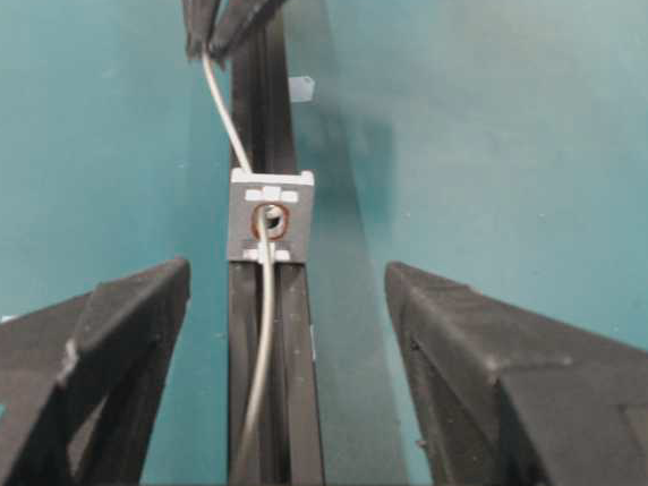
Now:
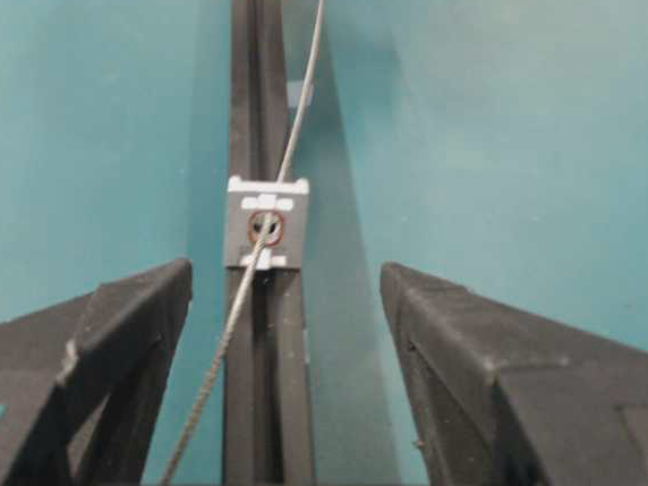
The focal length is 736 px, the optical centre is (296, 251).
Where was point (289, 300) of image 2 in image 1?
[295, 295]
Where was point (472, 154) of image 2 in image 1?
[477, 149]
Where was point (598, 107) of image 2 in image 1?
[603, 101]
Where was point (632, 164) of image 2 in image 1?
[639, 159]
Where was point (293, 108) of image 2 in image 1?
[295, 102]
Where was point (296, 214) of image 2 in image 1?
[301, 207]
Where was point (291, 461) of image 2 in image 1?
[299, 461]
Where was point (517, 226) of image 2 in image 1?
[523, 221]
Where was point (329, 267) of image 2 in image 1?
[333, 264]
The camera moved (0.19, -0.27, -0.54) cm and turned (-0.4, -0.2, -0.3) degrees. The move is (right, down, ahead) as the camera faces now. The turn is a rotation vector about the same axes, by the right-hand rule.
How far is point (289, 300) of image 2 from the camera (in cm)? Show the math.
Same point in image 1: (295, 295)
Lens distortion: small
Corrected for the turn = (295, 295) rotated by (0.4, 0.2, 0.3) degrees = (297, 290)
Shift in y = 290 - 300 = -10 px
Pixels from centre = 290 - 251 = 39 px
Depth = (focal length * move down - pixels from centre * move ahead) / shift = (736 * (-0.27) - 39 * (-0.54)) / (-10) = (-198.72 - (-21.06)) / (-10) = -177.66 / (-10) = 17.8 cm
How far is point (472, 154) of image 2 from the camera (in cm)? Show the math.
Same point in image 1: (477, 149)
Lens distortion: small
Corrected for the turn = (477, 149) rotated by (0.4, 0.2, 0.3) degrees = (480, 145)
Shift in y = 145 - 154 = -9 px, too small to triangulate
Estimated depth: about 29.1 cm
